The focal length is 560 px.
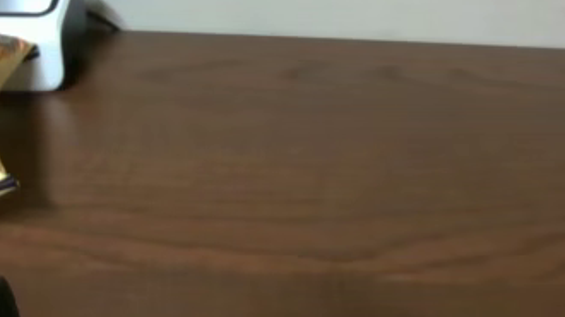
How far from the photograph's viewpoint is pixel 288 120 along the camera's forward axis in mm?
459

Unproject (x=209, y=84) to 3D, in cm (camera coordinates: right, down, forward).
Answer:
(-6.6, -6.8, 50.7)

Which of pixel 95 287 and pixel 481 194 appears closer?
pixel 95 287

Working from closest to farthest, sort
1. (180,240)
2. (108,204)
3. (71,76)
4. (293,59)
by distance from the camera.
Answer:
(180,240) < (108,204) < (71,76) < (293,59)

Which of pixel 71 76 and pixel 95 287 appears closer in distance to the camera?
pixel 95 287

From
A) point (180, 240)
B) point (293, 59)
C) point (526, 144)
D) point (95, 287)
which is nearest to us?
point (95, 287)

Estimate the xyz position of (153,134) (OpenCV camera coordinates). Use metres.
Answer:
(-0.102, -0.020, 0.440)

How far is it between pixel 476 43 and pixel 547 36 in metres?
0.077

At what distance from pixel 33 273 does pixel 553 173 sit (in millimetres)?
357

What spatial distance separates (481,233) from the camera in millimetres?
352

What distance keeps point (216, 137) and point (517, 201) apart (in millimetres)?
226

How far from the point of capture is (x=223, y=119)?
0.460 metres

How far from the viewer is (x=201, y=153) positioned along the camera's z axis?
41.9 cm

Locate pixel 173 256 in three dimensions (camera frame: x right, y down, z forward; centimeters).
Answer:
(-6.4, 5.7, 33.3)

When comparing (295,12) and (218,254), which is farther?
(295,12)

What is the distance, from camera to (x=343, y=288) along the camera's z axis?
1.034ft

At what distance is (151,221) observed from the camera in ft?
1.173

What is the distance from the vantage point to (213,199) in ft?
1.234

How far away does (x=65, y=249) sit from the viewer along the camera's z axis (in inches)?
13.24

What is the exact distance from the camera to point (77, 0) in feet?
1.713

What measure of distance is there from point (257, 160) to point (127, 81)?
172mm

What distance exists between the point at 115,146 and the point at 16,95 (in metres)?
0.131
